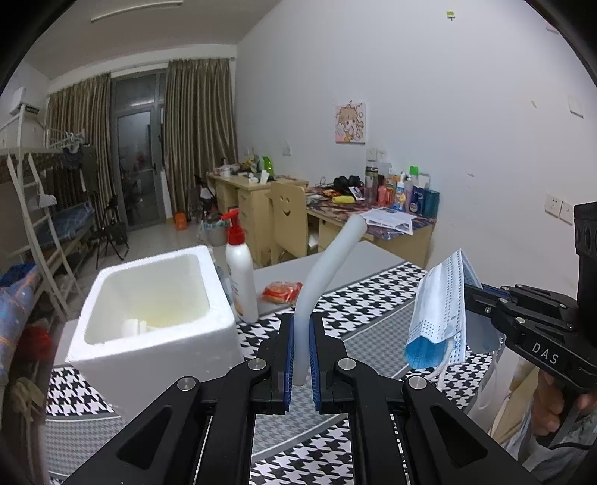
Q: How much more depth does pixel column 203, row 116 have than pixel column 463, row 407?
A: 2650 millimeters.
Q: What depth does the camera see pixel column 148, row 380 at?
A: 151 millimeters.
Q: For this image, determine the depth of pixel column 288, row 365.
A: 84 millimeters.
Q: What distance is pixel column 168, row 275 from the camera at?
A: 281 millimeters.
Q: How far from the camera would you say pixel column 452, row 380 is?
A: 266 millimeters.
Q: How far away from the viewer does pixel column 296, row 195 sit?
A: 1135 millimeters.
